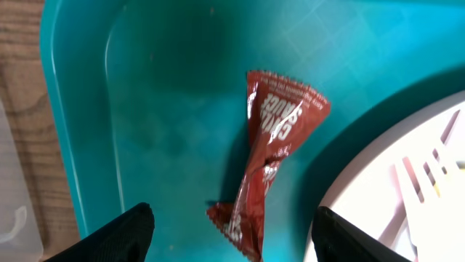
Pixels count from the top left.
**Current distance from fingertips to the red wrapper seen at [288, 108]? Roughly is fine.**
2 inches

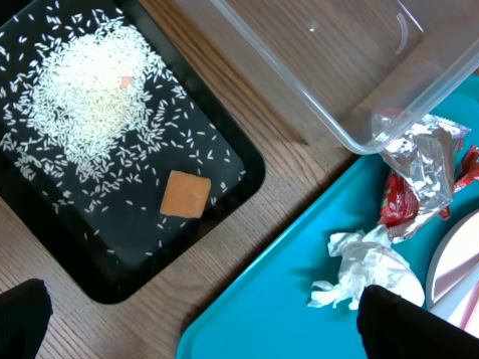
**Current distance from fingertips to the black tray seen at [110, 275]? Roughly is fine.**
9 inches

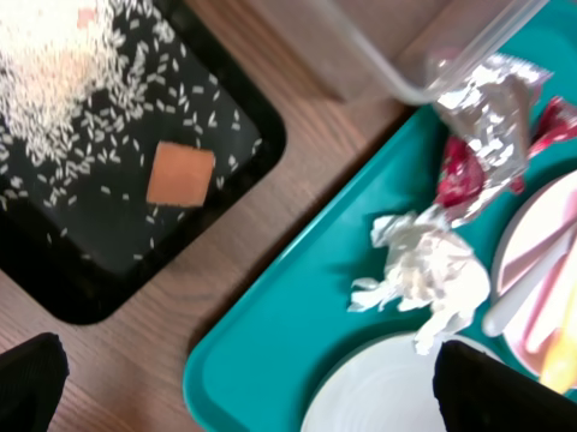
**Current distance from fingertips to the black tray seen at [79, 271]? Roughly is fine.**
8 inches

